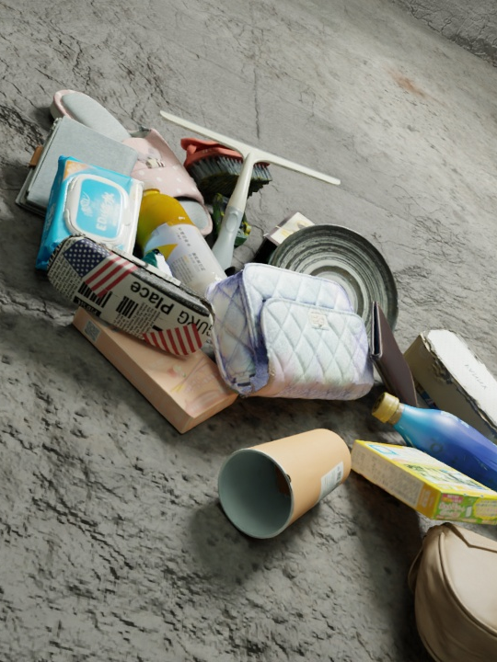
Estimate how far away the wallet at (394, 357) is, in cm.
97.2
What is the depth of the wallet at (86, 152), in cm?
94.1
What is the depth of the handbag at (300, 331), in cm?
87.7
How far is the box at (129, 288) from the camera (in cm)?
79.4
